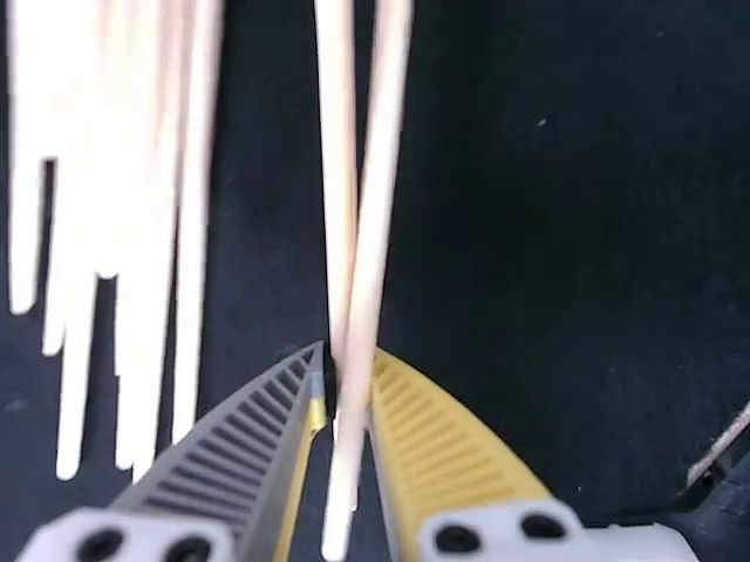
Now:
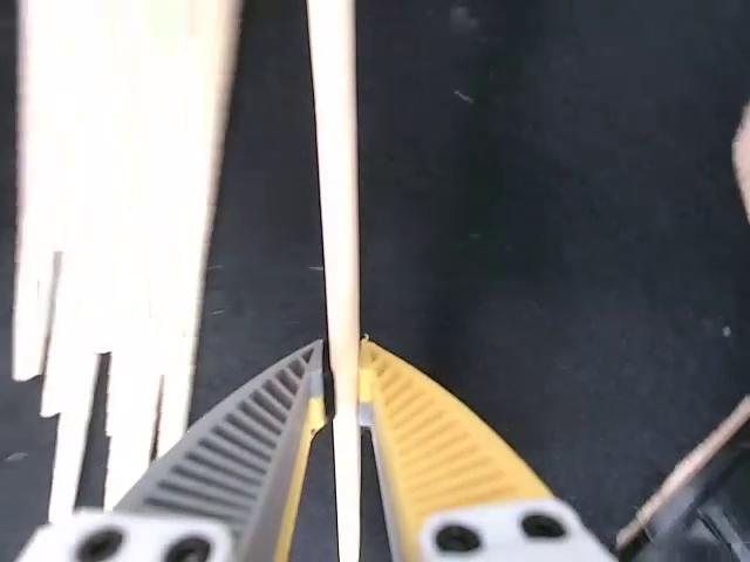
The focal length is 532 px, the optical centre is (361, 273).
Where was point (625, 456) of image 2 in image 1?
[695, 376]
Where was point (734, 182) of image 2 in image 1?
out of view
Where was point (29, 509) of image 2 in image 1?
[36, 461]
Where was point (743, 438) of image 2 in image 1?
out of view
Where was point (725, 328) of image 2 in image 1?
out of view
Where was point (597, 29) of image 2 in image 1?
out of view
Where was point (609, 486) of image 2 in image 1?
[678, 413]
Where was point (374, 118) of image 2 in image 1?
out of view
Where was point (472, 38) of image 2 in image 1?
out of view
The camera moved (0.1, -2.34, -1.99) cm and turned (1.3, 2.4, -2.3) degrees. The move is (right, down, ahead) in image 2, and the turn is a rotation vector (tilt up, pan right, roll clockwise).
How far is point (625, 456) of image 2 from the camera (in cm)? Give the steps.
Same point in image 1: (695, 376)
Lens distortion: small
Corrected for the turn = (695, 376) rotated by (-1.3, -2.4, 2.3) degrees = (662, 399)
Disparity in y = 399 - 456 = -57 px
Pixels from centre = 399 - 273 = 126 px
Depth = (focal length · move down - pixels from centre · move ahead) / disparity = (532 · (-2.34) - 126 · (-1.99)) / (-57) = (-1244.88 - (-250.74)) / (-57) = -994.14 / (-57) = 17.4 cm
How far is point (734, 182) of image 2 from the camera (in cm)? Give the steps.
Same point in image 1: out of view, so can't triangulate
Estimated depth ≈ 14.3 cm
